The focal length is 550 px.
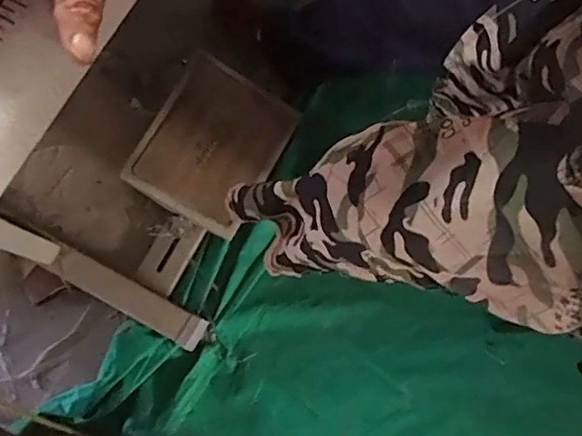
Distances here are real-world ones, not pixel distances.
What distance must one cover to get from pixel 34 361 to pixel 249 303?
38.8 centimetres

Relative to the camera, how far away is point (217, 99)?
950 mm

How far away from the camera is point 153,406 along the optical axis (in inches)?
34.44

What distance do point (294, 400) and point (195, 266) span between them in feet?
0.929

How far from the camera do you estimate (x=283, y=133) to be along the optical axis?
0.984m

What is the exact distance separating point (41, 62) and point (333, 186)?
0.986 feet

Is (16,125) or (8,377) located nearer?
(16,125)

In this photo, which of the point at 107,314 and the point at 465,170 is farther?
the point at 107,314

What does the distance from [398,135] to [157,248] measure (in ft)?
1.834

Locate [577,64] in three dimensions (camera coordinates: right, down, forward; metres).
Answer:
(0.209, -0.112, 0.395)

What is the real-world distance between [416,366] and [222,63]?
615mm

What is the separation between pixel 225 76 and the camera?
0.949m

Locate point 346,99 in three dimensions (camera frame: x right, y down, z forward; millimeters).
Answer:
(103, -221, 1013)

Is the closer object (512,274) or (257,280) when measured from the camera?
(512,274)

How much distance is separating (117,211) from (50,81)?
29.20 inches

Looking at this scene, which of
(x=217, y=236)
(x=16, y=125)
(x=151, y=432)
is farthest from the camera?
(x=217, y=236)

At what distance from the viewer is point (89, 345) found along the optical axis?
94.3 cm

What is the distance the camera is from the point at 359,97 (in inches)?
40.08

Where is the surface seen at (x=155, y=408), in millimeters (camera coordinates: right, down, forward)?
(-216, 305, 874)

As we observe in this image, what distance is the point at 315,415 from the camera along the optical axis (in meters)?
0.904

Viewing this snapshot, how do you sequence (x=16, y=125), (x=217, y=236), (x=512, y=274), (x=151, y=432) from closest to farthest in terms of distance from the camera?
(x=16, y=125), (x=512, y=274), (x=151, y=432), (x=217, y=236)

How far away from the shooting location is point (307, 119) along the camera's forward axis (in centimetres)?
99.6

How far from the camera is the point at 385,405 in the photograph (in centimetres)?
90.3
